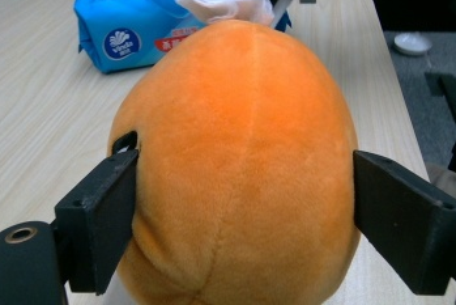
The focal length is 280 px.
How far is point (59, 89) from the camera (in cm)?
28.6
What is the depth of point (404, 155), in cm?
20.4
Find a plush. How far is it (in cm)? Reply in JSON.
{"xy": [235, 113], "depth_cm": 7.4}
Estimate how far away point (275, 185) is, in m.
0.07
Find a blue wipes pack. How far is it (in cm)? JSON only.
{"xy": [135, 24], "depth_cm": 26.2}
